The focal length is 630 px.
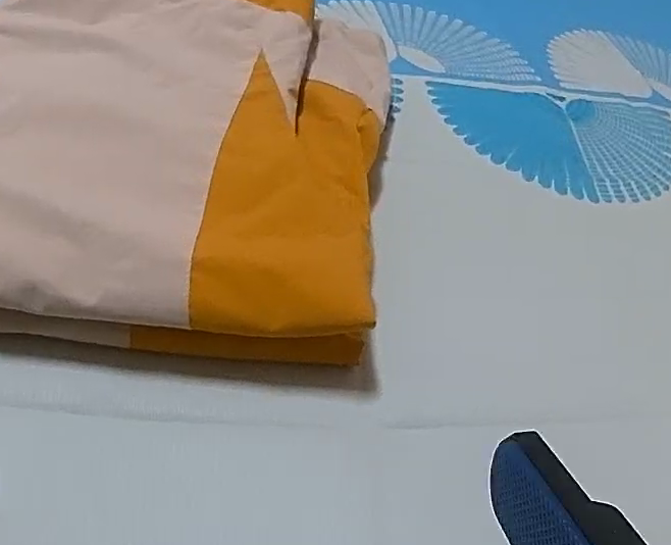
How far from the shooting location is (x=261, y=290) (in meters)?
0.303

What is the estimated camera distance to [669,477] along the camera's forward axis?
32.4cm

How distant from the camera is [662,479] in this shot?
322mm

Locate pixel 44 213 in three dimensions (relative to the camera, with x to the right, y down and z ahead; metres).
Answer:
(-0.154, -0.031, 0.309)

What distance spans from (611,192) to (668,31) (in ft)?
1.457

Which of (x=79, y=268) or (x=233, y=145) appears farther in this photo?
(x=233, y=145)

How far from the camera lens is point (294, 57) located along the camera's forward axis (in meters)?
0.434

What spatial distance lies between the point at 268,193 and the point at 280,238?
3.4 centimetres

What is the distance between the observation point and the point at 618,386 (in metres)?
0.362

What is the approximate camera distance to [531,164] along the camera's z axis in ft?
1.624

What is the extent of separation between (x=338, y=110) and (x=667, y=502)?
32.8cm

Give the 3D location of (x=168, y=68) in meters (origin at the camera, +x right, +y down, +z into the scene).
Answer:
(-0.110, -0.137, 0.398)

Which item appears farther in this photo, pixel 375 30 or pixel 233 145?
pixel 375 30

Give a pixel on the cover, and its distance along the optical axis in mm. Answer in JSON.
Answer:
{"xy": [125, 155], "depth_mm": 343}

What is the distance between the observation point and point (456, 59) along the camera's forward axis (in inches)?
23.40

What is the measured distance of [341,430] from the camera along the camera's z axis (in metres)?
0.309

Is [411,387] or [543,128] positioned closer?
[411,387]

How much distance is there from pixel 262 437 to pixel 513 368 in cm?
15.1
